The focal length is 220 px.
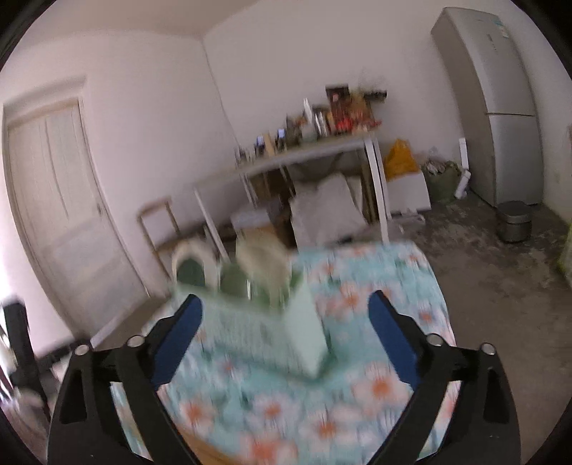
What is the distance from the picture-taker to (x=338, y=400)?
18.2cm

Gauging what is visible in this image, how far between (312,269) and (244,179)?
1582 mm

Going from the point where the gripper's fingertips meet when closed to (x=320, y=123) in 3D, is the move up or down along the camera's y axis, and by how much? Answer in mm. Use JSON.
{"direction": "up", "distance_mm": 740}

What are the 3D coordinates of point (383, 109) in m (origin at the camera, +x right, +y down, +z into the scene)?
(0.923, -1.170, 1.643)

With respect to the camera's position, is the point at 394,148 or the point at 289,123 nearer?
the point at 394,148

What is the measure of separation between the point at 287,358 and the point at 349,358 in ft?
0.26

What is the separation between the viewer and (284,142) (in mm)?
1299

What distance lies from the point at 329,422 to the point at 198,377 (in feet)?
0.64

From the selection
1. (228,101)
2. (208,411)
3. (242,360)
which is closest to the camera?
(208,411)

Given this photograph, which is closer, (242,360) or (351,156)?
(242,360)

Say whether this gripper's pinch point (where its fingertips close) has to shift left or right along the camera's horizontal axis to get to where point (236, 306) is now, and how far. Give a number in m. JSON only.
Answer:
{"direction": "left", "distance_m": 0.043}

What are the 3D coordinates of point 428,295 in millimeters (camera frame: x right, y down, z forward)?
(215, 88, 265)

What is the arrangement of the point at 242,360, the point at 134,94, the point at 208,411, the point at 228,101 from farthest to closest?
the point at 228,101
the point at 134,94
the point at 242,360
the point at 208,411

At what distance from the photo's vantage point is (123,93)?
130.5 centimetres

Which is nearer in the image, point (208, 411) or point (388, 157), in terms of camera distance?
point (208, 411)

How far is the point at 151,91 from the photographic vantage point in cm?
154.9

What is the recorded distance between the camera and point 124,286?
1.51 metres

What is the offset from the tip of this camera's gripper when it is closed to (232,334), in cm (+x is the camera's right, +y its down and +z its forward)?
(-6.3, 8.2, 11.4)

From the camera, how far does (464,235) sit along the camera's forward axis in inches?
41.73

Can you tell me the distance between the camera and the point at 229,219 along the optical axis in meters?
2.36

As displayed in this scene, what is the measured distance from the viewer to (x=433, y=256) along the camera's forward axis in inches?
41.00

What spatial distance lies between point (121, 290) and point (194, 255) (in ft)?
6.04

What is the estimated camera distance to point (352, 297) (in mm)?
310

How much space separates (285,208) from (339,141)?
82.6cm

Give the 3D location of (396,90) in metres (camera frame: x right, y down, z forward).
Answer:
(1.039, -1.337, 1.493)

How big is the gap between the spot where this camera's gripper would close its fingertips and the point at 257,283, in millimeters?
76
